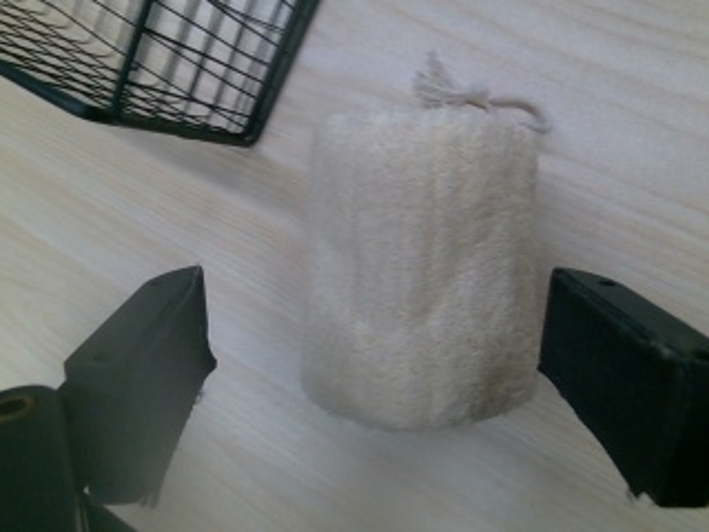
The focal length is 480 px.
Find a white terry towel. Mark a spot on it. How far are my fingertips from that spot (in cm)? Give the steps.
Where the fingertips would meet: pixel (369, 302), depth ≈ 11.2 cm
White terry towel: pixel (424, 331), depth ≈ 11.6 cm
Forward = object depth - fingertip depth = 11.6 - 11.2 = 0.4 cm
Right of the fingertips ≈ 1.4 cm
Down from the fingertips ≈ 0.7 cm
Distance = √(forward² + right² + down²) = √(0.4² + 1.4² + 0.7²) = 1.6 cm
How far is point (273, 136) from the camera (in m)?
0.181
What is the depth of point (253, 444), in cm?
20.4
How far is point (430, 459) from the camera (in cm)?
17.9
